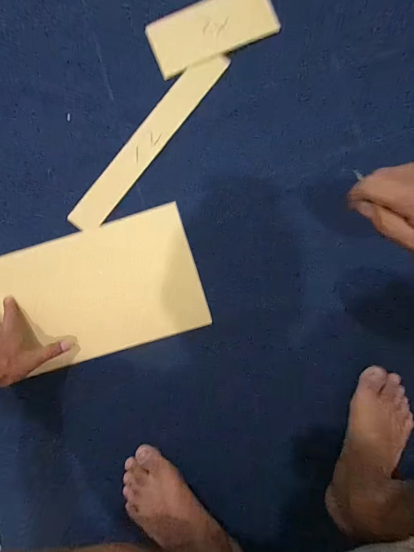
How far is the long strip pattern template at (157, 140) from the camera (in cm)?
51.0
